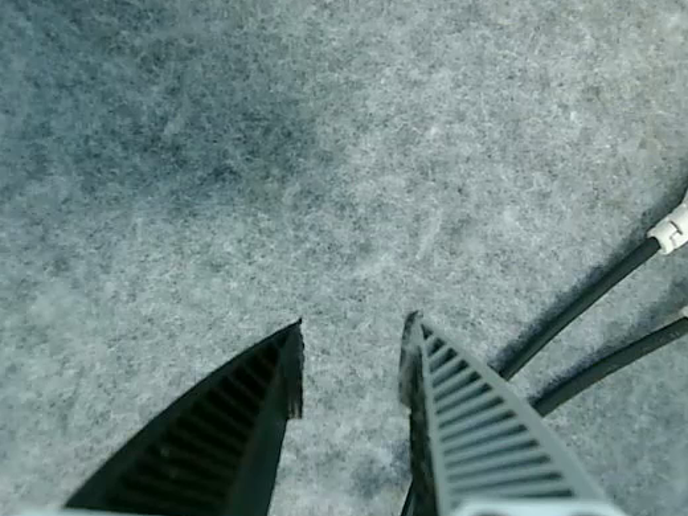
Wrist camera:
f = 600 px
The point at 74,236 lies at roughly 0.22 meters from the camera.
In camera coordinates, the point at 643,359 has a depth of 0.21 meters.
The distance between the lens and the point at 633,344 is 0.21 meters.
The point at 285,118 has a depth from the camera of 0.23 meters.
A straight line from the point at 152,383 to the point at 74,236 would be 0.06 meters long.
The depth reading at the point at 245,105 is 0.23 meters.
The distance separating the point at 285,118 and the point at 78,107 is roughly 0.08 meters.
